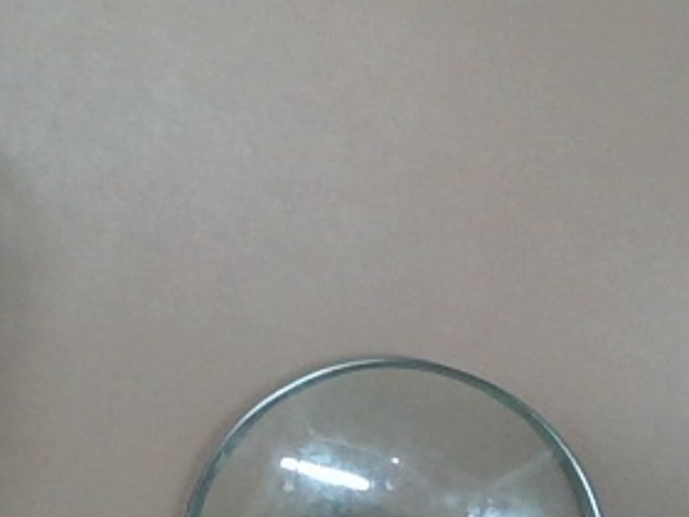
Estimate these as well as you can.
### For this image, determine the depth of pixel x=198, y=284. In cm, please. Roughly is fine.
55 centimeters.

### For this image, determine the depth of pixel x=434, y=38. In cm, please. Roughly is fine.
55 centimeters.

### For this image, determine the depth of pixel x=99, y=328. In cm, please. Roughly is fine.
55 centimeters.

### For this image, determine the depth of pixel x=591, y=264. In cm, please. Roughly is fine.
54 centimeters.

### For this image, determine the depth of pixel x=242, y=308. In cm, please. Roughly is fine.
55 centimeters.

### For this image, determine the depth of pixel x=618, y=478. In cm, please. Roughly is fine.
54 centimeters.

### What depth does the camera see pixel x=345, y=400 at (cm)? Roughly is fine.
54 centimeters.

